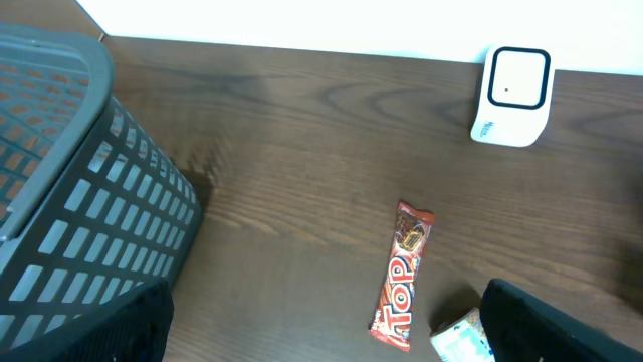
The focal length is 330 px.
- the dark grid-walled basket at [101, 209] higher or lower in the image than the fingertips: higher
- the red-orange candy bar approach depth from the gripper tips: 0.212 m
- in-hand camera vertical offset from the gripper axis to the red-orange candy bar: down: 0.257 m
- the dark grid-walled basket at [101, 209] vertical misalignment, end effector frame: down: 0.080 m
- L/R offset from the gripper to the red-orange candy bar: right: 0.084 m
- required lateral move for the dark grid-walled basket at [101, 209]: left
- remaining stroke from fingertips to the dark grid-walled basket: 0.181 m
